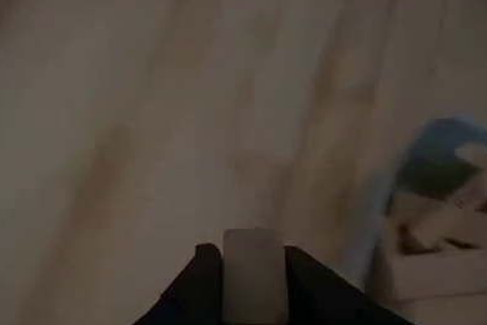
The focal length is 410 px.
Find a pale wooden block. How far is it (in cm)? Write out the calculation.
Location: (455, 273)
Edges: (446, 253), (450, 295)
Apparent span = √((450 − 446)² + (295 − 253)²) = 42 px
True span ≈ 2.4 cm
Distance from the camera = focal length × true span / apparent span = 410 × 2.4 / 42 = 23.4 cm
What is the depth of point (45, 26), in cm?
31.8
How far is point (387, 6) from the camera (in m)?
0.363
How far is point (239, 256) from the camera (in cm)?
9.4
